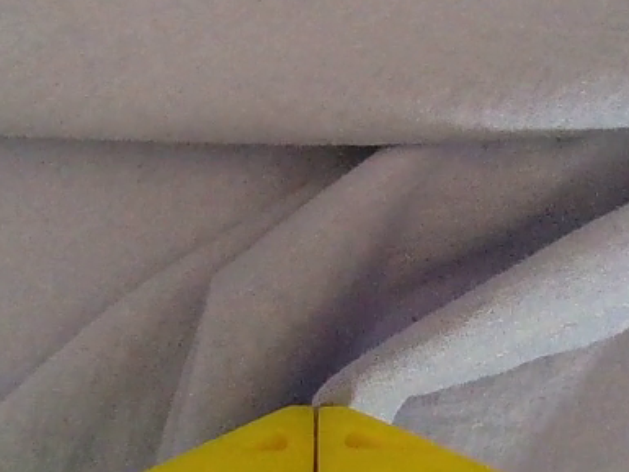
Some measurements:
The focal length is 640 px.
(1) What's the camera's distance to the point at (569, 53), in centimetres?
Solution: 10.9
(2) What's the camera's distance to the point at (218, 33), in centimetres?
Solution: 12.3
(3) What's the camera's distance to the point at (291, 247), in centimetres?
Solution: 10.8
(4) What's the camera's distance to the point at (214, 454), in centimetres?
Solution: 7.8
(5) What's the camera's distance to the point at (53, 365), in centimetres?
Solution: 11.7
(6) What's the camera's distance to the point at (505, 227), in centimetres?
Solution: 11.4
